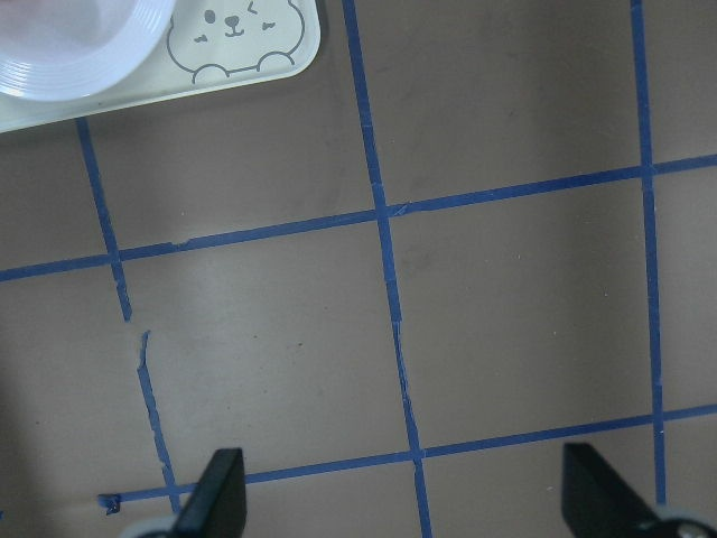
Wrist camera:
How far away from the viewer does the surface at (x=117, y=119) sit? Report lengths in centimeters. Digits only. 44.6
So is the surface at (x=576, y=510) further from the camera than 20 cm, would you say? no
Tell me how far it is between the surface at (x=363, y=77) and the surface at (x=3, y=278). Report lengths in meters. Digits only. 0.372
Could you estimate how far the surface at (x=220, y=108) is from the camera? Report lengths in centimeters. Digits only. 44.5
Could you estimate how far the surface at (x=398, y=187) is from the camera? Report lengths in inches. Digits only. 18.1
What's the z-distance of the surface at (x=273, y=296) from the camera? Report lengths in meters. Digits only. 0.478
